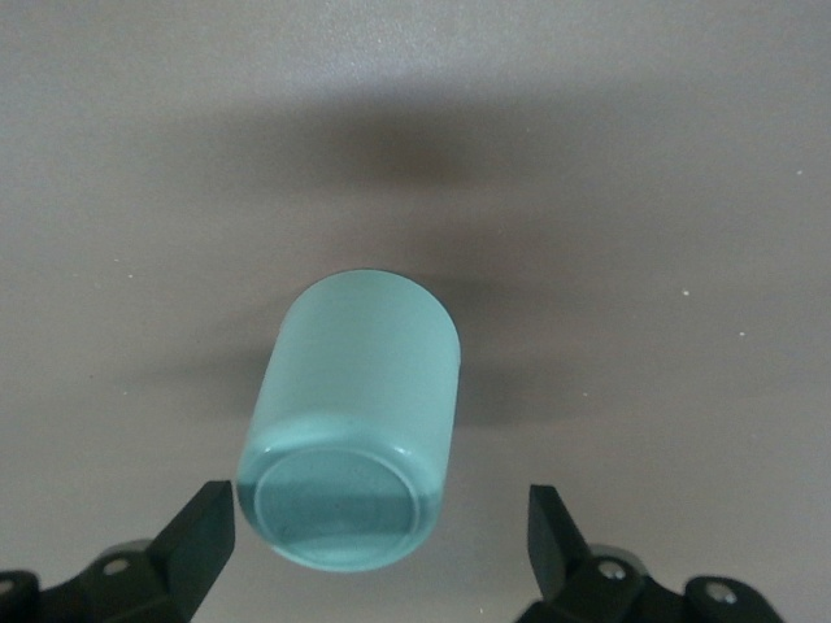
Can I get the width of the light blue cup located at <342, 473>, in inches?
2.3 in
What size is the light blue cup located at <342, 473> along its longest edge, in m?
0.102 m
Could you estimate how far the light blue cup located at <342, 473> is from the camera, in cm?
12.8 cm
